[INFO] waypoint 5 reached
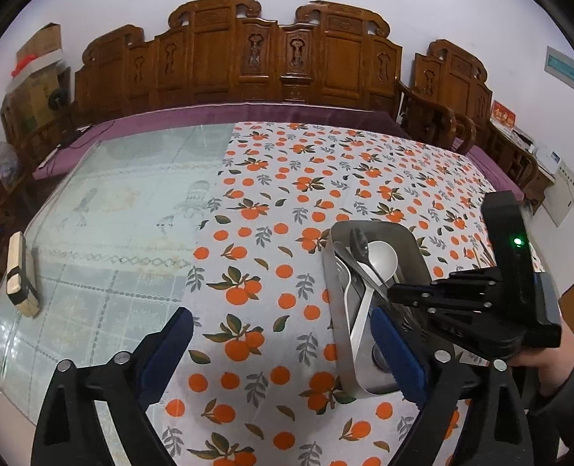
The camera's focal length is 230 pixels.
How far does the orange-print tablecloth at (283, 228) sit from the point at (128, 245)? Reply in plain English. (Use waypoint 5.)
Close to 0.252 m.
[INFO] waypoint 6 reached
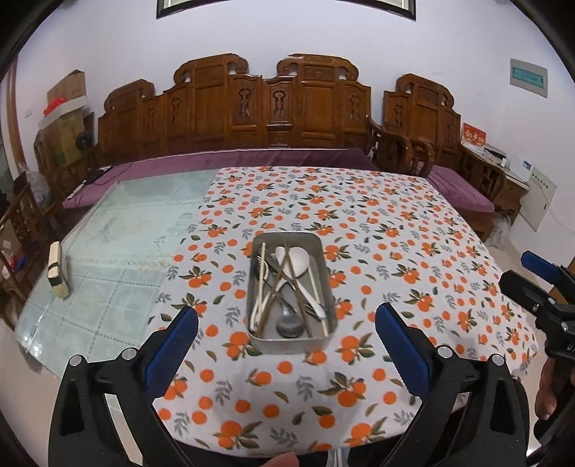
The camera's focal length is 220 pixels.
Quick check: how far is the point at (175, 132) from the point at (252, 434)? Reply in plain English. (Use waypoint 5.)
That's roughly 0.701 m.
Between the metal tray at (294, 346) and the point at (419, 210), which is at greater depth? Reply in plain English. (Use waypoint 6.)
The point at (419, 210) is further away.
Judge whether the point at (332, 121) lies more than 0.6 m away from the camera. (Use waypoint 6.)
yes
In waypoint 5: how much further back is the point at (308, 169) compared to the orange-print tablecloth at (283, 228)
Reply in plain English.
That's about 0.116 m.
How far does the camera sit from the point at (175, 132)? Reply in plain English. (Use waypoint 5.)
Its depth is about 0.577 m.
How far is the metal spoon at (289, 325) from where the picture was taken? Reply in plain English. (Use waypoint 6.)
Maybe 0.302 m.
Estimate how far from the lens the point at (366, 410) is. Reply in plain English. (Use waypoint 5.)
That's 0.184 m.
